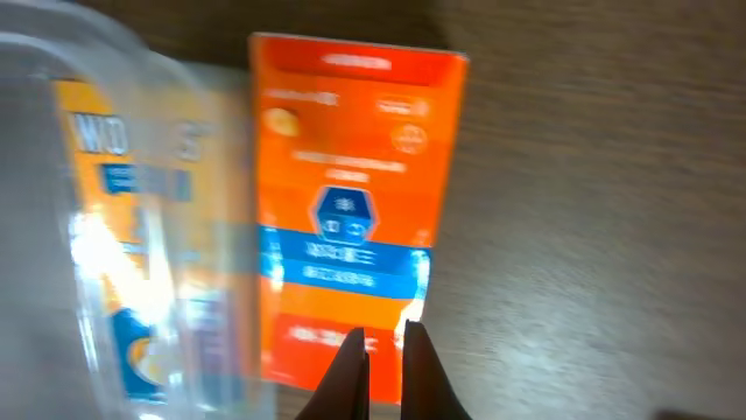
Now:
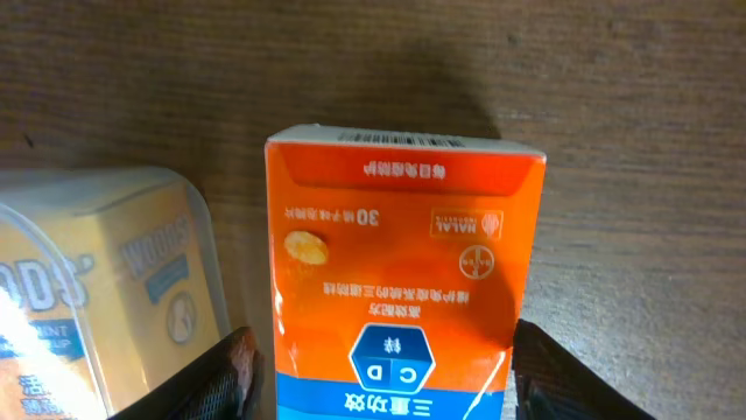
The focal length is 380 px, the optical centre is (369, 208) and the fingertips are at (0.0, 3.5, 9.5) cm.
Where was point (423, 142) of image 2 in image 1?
[378, 45]
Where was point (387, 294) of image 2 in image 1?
[342, 162]
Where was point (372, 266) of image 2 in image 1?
[331, 139]
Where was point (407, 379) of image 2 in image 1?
[355, 233]
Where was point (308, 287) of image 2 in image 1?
[283, 154]
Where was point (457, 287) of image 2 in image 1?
[396, 159]
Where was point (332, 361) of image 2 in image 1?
[300, 215]
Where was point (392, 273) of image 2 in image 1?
[346, 145]
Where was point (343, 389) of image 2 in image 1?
[306, 238]
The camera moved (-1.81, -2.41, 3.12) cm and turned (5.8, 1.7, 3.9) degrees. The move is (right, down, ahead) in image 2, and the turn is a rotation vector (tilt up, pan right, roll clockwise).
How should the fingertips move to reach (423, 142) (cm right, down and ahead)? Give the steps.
In image 1: (378, 45)
Lens distortion: small
Without the rotation = (378, 45) rotated by (-5.8, -1.7, -3.9) degrees = (357, 89)
Disparity in x = 357 − 423 = -66 px
Pixels from centre = 357 − 369 = -12 px
Depth = (focal length × move right − pixels from centre × move ahead) ÷ disparity = (380 × (-1.81) − (-12) × 3.12) ÷ (-66) = (-687.8 − (-37.44)) ÷ (-66) = -650.36 ÷ (-66) = 9.9 cm
Right of the camera = (x − centre x) × depth ÷ focal length = (423 − 369) × 9.9 ÷ 380 = 1.4 cm
Down from the camera = (y − centre y) × depth ÷ focal length = (142 − 208) × 9.9 ÷ 380 = -1.7 cm
From the fingertips = (right, down, depth) − fingertips = (1.4, -1.7, 9.9) − (0.0, 3.5, 9.5) = (1.4, -5.2, 0.4) cm
Between the fingers? no
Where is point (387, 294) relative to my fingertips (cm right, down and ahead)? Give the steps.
In image 1: (342, 162)
Lens distortion: small
Without the rotation = (342, 162) rotated by (-5.8, -1.7, -3.9) degrees = (329, 203)
Disparity in y = 203 − 294 = -91 px
Pixels from centre = 203 − 208 = -5 px
Depth = (focal length × move down − pixels from centre × move ahead) ÷ disparity = (380 × (-2.41) − (-5) × 3.12) ÷ (-91) = (-915.8 − (-15.6)) ÷ (-91) = -900.2 ÷ (-91) = 9.9 cm
Right of the camera = (x − centre x) × depth ÷ focal length = (387 − 369) × 9.9 ÷ 380 = 0.5 cm
Down from the camera = (y − centre y) × depth ÷ focal length = (294 − 208) × 9.9 ÷ 380 = 2.2 cm
From the fingertips = (right, down, depth) − fingertips = (0.5, 2.2, 9.9) − (0.0, 3.5, 9.5) = (0.5, -1.3, 0.4) cm
Between the fingers? maybe
